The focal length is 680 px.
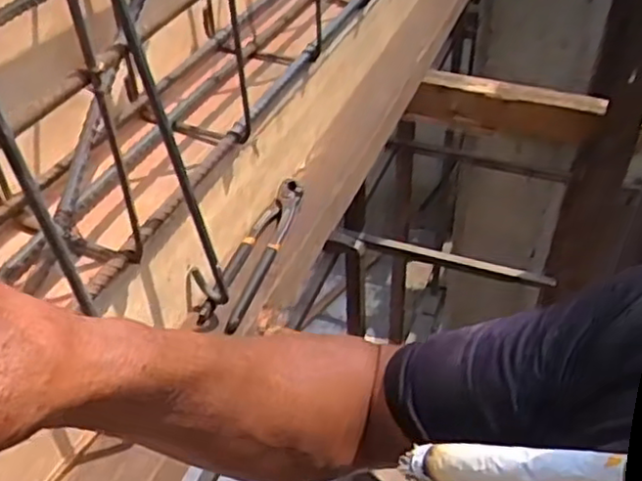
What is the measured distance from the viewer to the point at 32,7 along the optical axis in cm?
54.8

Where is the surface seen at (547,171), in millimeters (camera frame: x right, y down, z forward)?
(885, -269, 2666)

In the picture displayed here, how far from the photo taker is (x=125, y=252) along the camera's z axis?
20.79 inches

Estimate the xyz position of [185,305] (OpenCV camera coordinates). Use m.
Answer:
(-0.129, 0.062, 0.649)

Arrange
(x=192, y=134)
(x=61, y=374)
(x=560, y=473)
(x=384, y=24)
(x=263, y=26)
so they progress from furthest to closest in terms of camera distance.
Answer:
1. (x=384, y=24)
2. (x=263, y=26)
3. (x=192, y=134)
4. (x=61, y=374)
5. (x=560, y=473)

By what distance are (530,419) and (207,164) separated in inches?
15.08

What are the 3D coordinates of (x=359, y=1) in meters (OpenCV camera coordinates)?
(0.051, -0.317, 0.904)

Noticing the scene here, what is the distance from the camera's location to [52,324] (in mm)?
246

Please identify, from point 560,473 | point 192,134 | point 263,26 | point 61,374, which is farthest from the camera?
point 263,26

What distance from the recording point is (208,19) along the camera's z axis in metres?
0.81

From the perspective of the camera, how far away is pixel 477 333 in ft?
1.25

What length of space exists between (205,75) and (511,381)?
0.56 metres

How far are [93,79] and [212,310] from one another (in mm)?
288

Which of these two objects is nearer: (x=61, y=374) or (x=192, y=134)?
(x=61, y=374)

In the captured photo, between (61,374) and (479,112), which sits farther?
(479,112)

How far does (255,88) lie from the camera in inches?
30.16

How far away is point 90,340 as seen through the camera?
10.09 inches

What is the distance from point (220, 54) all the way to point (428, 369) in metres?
0.56

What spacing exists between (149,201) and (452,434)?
1.191 ft

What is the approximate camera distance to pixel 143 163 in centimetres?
65.2

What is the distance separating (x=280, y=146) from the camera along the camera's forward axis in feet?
2.57

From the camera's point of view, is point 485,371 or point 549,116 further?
point 549,116

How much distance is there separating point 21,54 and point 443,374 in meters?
0.45
